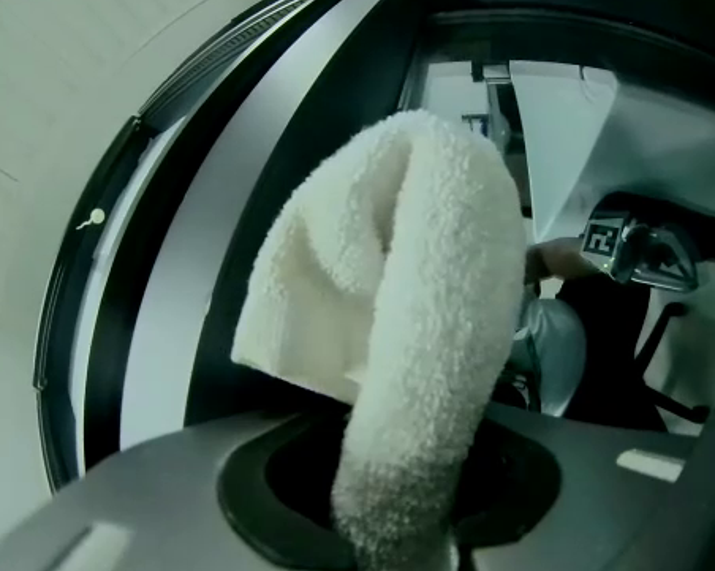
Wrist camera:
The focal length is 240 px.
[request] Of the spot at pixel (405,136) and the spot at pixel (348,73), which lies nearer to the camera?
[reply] spot at pixel (405,136)
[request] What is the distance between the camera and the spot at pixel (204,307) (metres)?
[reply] 0.075
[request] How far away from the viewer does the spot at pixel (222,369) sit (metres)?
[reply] 0.078
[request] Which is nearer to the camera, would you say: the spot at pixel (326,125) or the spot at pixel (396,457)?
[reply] spot at pixel (396,457)
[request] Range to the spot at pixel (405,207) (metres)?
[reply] 0.059
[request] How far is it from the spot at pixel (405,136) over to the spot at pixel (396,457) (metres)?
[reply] 0.085
